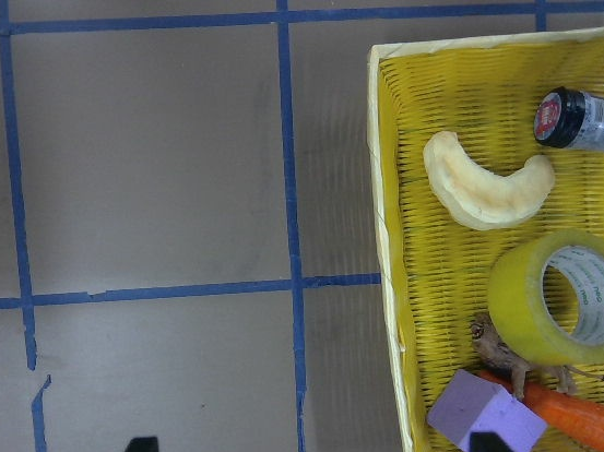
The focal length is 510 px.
Prompt: If the photo were a map with north at the top, would the tape be south of the purple block at [486, 412]?
Response: No

Prompt: Is there more horizontal room between the tape and the left edge of the photo than between it and the right edge?
Response: Yes

Prompt: Suppose the planner flips the frame vertically. Which side, left or right, holds the purple block at [486, 412]?
Response: Right

